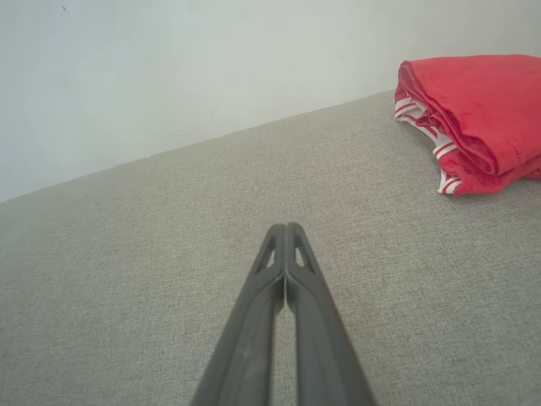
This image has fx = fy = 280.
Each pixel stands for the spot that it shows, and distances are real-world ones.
How much is the distance from the point at (238, 221) to the point at (518, 21)?
Answer: roughly 26.9 inches
Under 32 inches from the camera, the point at (51, 93)? (yes/no)
Answer: yes
distance the point at (65, 341) and the point at (27, 39)
Answer: roughly 24.1 inches
If I'm looking through this camera, how far away is the point at (518, 21)?
Answer: roughly 19.7 inches
Which of these two is further from the camera: the point at (27, 39), the point at (511, 125)?
Answer: the point at (27, 39)
how far away is the point at (511, 125) from the point at (540, 186)
Answer: roughly 2.2 inches
Depth estimate for the point at (238, 221), please.
Answer: roughly 9.8 inches
